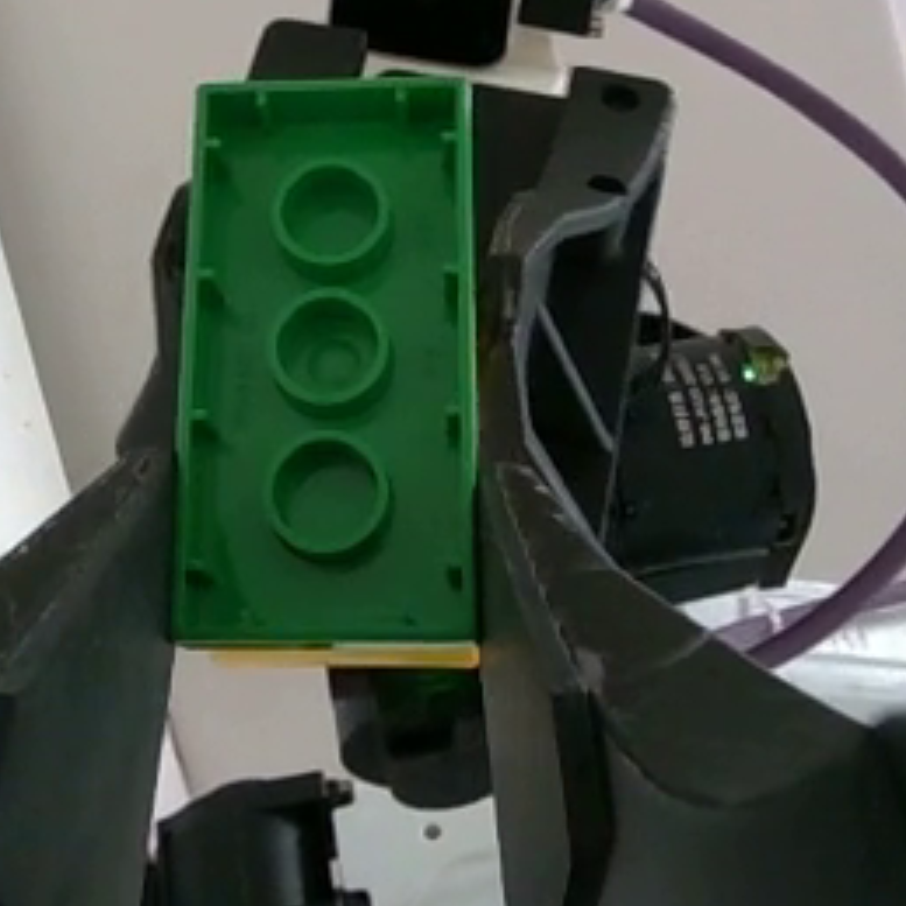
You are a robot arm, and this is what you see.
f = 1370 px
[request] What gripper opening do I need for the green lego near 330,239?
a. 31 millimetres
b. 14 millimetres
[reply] a
